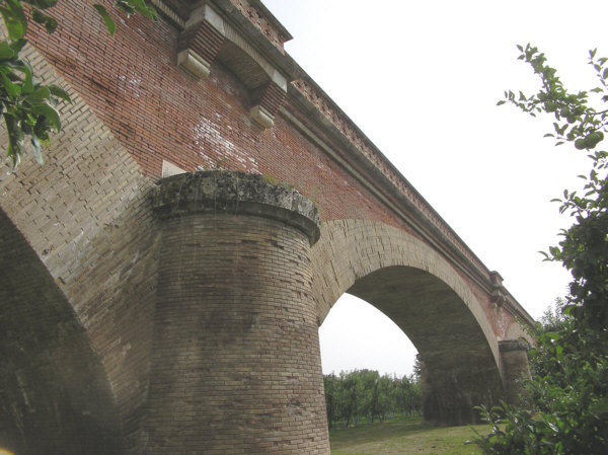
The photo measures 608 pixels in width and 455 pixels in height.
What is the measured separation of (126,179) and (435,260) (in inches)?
323

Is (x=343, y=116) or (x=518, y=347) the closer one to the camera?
(x=343, y=116)

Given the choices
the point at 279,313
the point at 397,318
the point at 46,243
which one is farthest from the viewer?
the point at 397,318

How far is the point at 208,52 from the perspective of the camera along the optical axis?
4.77 metres

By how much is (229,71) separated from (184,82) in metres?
0.79

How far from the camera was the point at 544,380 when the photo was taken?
2.53 m

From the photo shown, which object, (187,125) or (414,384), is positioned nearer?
(187,125)

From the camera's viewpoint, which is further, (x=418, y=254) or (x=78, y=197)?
(x=418, y=254)

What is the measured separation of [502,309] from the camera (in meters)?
16.6

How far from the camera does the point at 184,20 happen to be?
15.6 ft

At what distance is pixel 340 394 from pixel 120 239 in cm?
2227

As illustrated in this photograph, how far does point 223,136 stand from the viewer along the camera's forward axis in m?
4.89

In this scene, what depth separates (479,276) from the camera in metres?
14.1

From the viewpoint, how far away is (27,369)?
3467 millimetres

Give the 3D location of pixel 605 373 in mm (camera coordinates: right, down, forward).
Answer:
(1434, 694, 2205)

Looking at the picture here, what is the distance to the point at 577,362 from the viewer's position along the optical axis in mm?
2699

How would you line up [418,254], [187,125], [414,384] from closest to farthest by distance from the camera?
1. [187,125]
2. [418,254]
3. [414,384]

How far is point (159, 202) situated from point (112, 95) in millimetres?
989

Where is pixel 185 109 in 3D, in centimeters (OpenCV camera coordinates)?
(-115, -115, 452)

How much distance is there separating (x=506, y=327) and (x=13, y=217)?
57.2 ft

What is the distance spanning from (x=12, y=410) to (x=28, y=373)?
1.27ft

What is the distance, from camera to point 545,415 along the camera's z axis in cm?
215

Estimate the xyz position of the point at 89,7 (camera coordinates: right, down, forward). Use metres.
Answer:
(-1.78, -1.82, 3.84)
